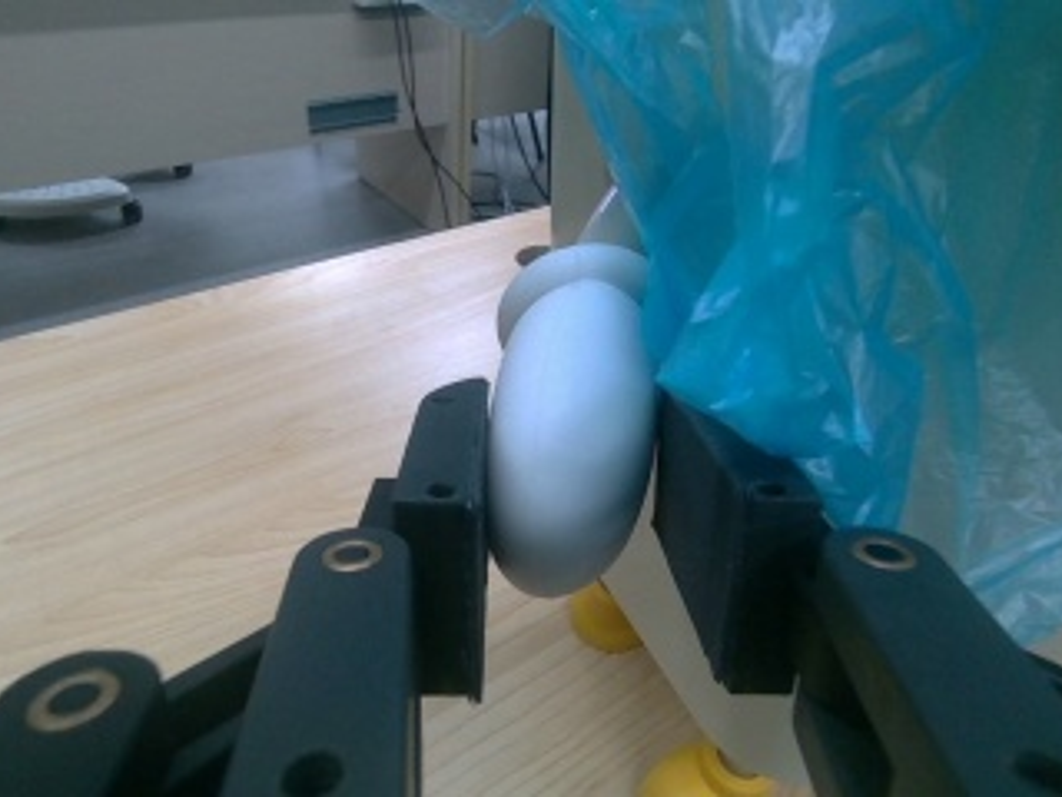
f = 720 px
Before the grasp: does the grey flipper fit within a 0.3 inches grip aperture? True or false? false
